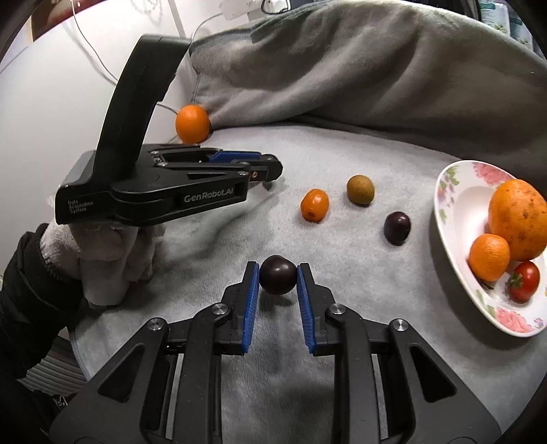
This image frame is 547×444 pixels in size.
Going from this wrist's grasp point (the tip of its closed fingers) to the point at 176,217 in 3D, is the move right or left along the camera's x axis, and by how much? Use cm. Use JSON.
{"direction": "left", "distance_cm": 5.2}

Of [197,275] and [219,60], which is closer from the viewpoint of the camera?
[197,275]

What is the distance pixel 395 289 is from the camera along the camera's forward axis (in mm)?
119

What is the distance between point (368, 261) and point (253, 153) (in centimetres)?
14.3

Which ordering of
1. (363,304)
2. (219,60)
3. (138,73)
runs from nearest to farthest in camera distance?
(138,73), (363,304), (219,60)

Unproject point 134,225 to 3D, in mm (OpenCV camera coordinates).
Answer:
(-70, 5, 87)

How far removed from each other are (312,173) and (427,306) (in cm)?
16.8

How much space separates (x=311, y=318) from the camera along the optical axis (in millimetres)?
75

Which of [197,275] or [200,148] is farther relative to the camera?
[200,148]

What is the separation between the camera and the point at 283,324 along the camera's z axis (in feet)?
0.40

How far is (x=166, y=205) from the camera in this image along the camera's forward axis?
0.09 m

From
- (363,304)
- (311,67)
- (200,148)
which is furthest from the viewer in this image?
(311,67)

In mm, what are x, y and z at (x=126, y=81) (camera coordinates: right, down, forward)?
(-69, -63, 64)

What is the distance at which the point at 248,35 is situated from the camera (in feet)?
0.78

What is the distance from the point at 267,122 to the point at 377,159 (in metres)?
0.19

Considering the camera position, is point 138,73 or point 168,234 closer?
point 138,73

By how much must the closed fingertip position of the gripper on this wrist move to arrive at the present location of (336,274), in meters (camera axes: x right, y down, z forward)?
(0.042, 0.004, 0.009)

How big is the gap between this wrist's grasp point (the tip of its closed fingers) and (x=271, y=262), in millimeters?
11

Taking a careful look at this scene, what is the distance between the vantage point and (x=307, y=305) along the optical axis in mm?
84

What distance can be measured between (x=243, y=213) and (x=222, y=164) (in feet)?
0.23

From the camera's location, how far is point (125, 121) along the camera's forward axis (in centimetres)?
7.5

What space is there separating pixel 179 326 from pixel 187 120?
13.37 inches

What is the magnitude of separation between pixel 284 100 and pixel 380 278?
0.862 feet

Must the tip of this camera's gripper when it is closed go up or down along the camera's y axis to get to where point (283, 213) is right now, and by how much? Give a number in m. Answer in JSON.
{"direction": "up", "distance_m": 0.038}

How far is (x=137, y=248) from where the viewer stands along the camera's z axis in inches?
5.26

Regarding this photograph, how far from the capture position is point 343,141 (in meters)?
0.25

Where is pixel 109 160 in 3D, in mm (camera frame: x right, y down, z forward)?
(-82, -27, 78)
